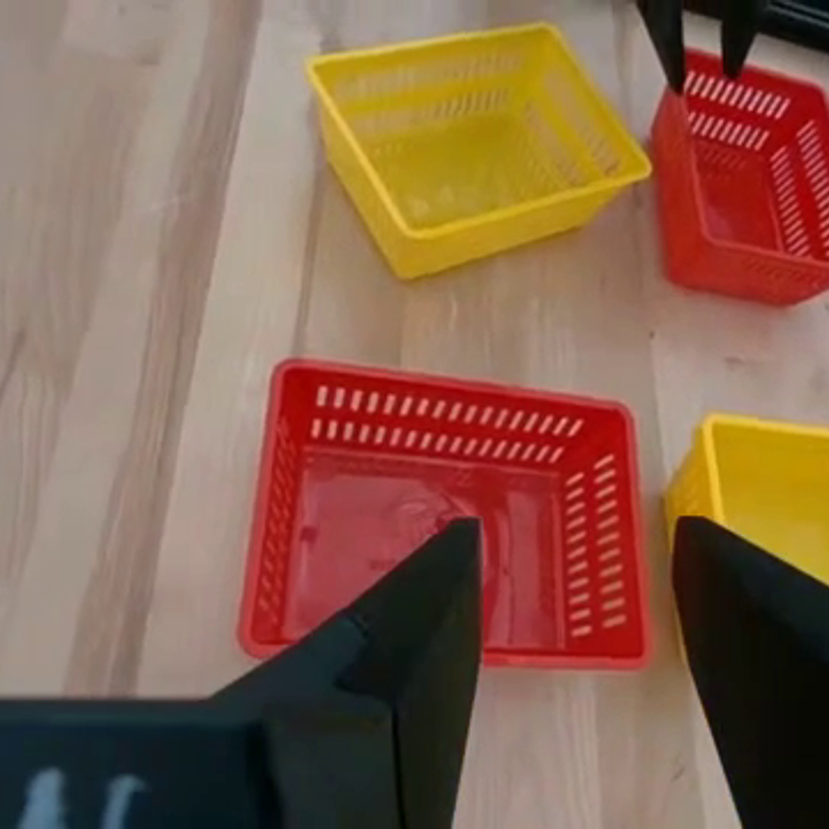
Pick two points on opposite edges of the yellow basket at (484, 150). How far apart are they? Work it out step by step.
Real size ≈ 14.8 cm
Edge pixels: (338, 176), (600, 94)
Size in pixels = sqrt((600 - 338)^2 + (176 - 94)^2) = 275 px
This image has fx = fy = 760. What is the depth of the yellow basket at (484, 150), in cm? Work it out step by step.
Distance = focal length * real size / size in pixels = 760 * 14.8 / 275 = 40.9 cm
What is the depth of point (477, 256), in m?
0.39
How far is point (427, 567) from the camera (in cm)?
8.6
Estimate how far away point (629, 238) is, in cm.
44.8
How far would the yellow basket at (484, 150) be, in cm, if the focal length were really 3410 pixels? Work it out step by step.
Distance = focal length * real size / size in pixels = 3410 * 14.8 / 275 = 183.5 cm
